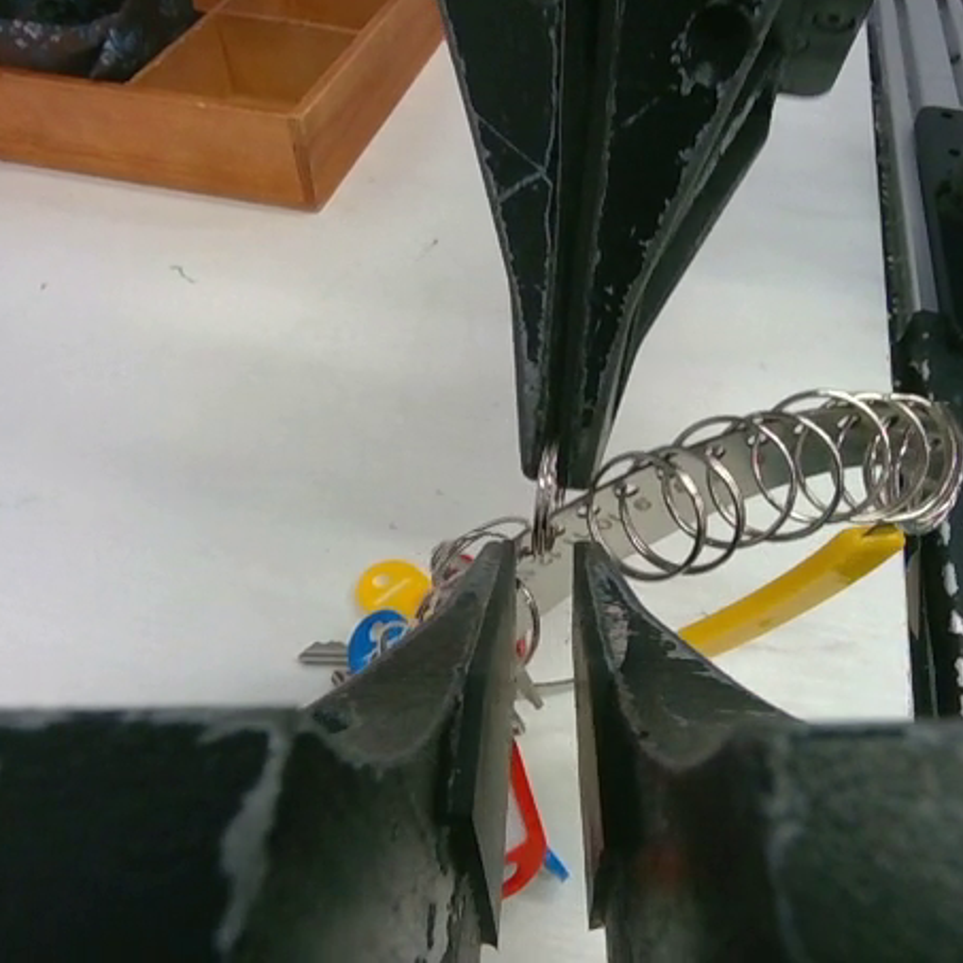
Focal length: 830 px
(1) What direction, left or right, puts the gripper in line with the wooden tray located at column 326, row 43? Tell me briefly.
Solution: Pretty sure it's left.
